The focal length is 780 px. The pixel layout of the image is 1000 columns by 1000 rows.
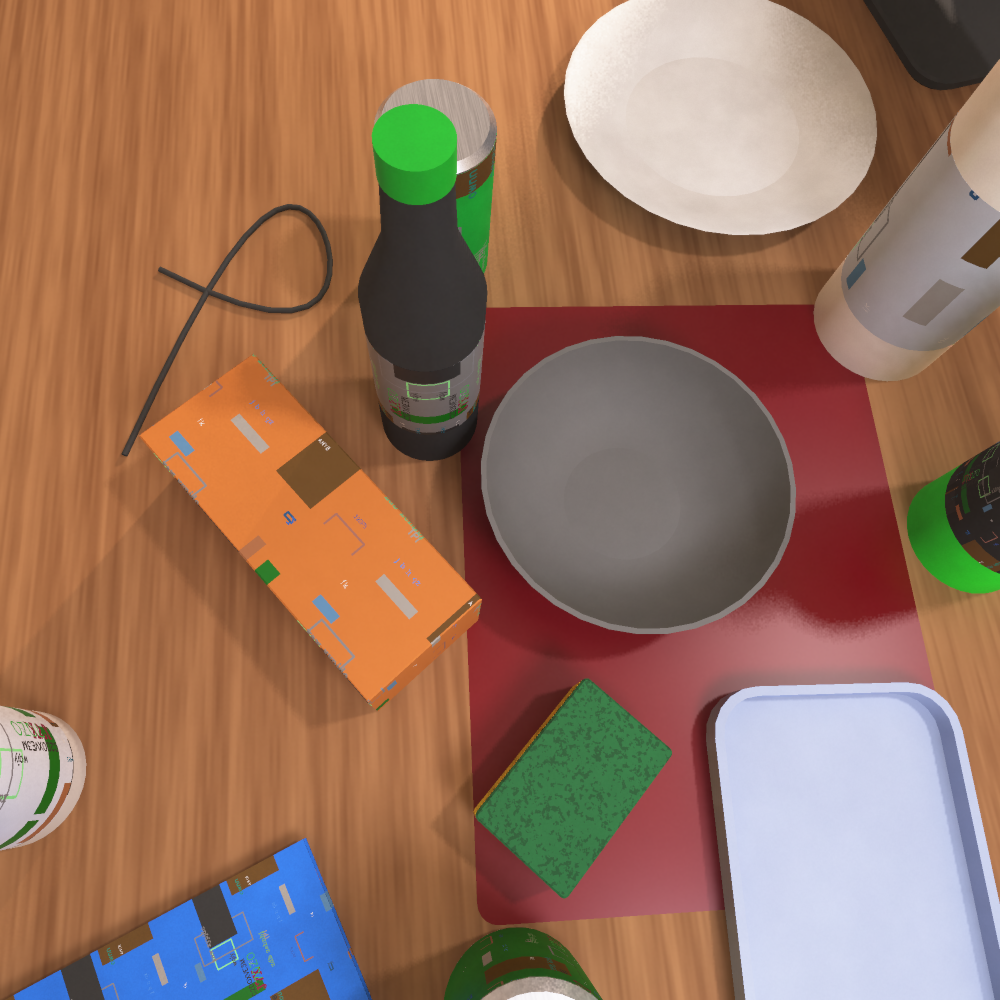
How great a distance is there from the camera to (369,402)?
0.494 m

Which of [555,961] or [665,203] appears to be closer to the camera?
[555,961]

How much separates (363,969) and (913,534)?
398mm

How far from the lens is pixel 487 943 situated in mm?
378

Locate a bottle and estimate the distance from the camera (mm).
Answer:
(422, 290), 329 mm

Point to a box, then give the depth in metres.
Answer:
(315, 529), 0.402 metres

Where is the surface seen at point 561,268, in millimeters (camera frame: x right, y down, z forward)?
(42, -159, 536)

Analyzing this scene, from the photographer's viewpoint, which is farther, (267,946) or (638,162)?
(638,162)

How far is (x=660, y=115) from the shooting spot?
0.580m

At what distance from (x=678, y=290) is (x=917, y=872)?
1.237ft

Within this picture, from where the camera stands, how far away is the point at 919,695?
44.1 cm

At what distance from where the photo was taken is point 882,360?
0.501 metres

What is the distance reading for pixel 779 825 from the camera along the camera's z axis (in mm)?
423

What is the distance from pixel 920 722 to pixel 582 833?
0.213 metres

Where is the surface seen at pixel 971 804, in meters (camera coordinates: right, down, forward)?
(0.254, 0.164, 0.420)

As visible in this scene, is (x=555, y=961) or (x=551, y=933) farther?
(x=551, y=933)

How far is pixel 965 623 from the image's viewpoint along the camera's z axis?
1.544 feet

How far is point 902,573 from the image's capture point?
0.478m

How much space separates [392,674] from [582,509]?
16.0 centimetres
